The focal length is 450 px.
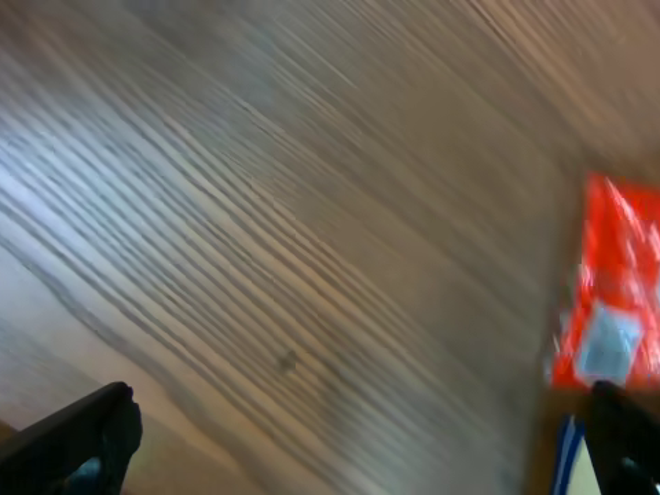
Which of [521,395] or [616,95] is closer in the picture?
[616,95]

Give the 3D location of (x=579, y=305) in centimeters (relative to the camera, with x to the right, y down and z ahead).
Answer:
(12.1, 2.8, 20.8)

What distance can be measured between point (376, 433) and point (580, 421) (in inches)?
4.63

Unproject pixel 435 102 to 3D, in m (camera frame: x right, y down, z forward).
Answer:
(0.047, -0.065, 0.196)

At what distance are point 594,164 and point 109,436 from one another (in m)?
0.212

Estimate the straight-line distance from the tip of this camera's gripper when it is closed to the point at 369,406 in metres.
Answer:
0.167

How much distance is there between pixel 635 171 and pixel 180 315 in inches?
9.34

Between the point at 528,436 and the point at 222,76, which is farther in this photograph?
the point at 528,436

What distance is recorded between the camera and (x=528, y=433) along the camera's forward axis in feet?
0.818

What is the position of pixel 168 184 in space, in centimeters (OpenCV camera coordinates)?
(-7.7, -3.0, 22.0)

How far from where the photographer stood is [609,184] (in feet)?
0.612

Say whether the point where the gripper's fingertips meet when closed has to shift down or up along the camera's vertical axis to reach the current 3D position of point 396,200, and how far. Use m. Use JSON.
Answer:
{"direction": "up", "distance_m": 0.057}

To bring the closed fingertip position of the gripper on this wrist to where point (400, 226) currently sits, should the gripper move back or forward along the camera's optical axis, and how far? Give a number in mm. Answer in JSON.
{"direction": "forward", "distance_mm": 121}

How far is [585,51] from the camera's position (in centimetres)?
18.3

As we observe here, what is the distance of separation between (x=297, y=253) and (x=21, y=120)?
5.56 inches

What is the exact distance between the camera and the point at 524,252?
21.5cm

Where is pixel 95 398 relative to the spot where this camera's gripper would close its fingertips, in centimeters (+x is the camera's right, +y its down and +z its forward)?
(-5.0, -0.6, -0.9)

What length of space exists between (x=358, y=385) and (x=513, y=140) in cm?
15.1

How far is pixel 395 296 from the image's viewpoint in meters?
0.228

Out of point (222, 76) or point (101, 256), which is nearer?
point (222, 76)

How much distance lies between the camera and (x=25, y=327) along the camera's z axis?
0.254m

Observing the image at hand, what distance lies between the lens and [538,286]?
220 mm

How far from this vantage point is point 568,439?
0.243 metres

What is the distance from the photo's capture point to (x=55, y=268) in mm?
240

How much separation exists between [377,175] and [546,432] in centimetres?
17.9
